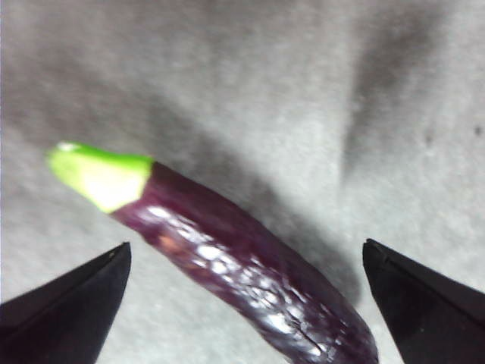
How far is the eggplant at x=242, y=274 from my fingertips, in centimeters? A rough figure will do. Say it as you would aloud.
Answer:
one centimetre
